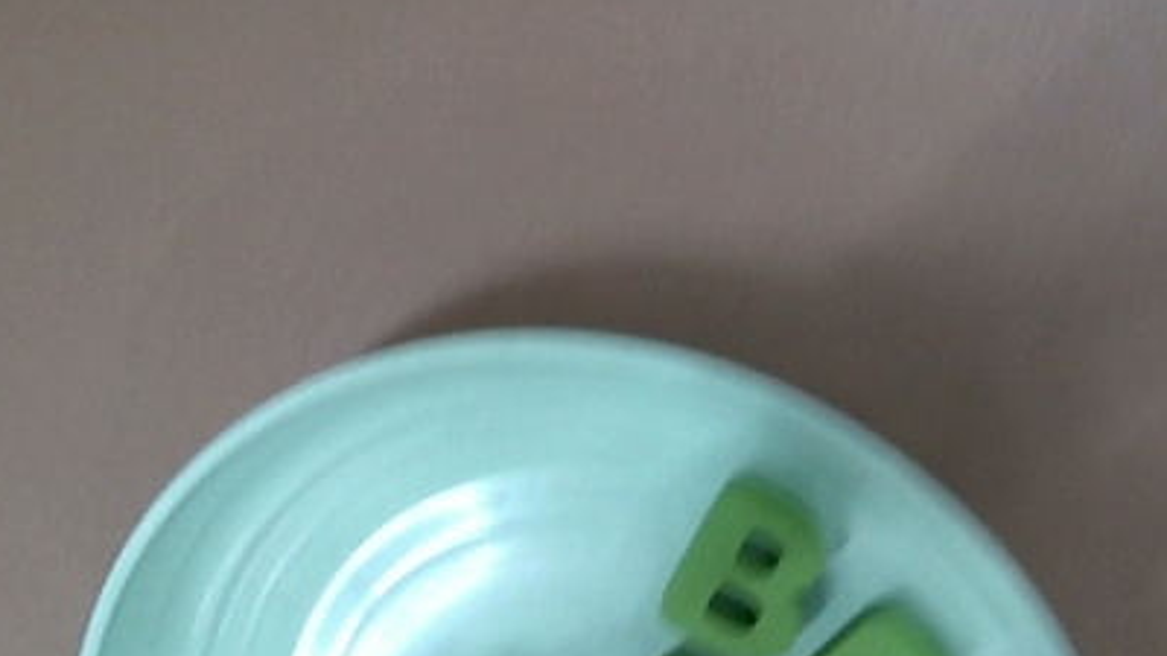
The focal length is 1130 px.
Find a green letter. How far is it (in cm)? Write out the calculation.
Pixel: (745, 575)
Edge pixels: (693, 543), (801, 602)
Apparent size = sqrt((801 - 693)^2 + (602 - 543)^2) = 123 px
Real size ≈ 2.3 cm
Depth = focal length * real size / apparent size = 1130 * 2.3 / 123 = 21.1 cm
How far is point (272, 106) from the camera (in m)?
0.222
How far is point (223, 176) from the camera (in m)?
0.226
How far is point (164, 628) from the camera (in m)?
0.231
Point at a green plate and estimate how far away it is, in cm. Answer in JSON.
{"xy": [538, 459], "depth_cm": 22.2}
